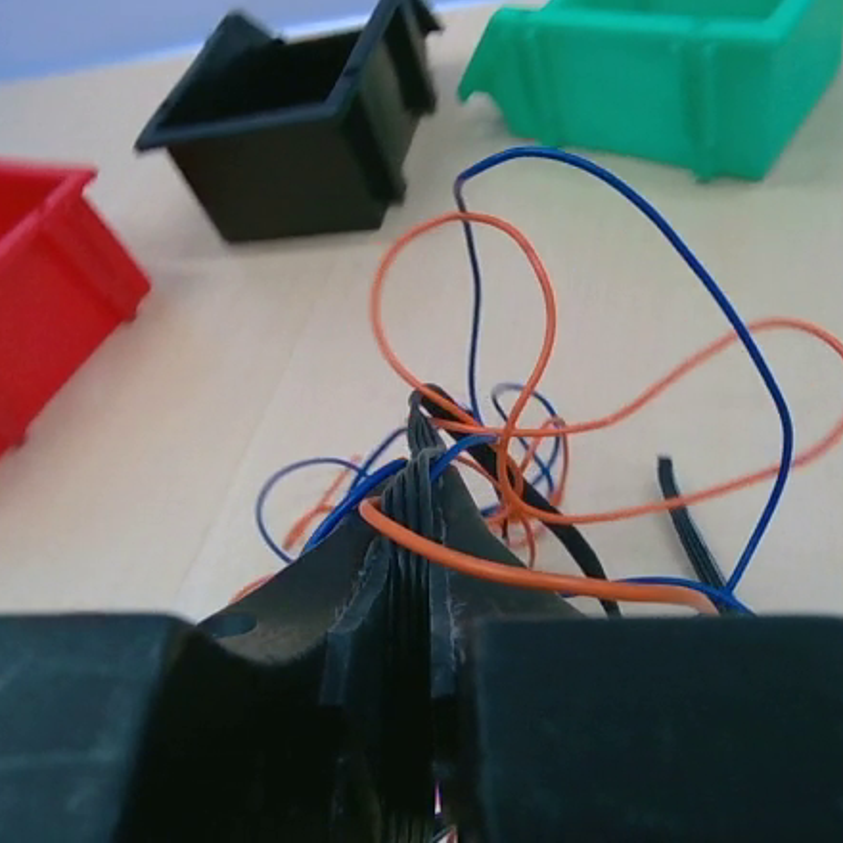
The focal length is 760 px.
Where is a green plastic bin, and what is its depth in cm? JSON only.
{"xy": [686, 43], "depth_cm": 31.2}
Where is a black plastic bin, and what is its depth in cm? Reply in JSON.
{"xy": [286, 135], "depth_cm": 36.6}
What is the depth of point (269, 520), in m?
0.308
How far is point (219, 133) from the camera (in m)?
0.366
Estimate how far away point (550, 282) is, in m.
0.349
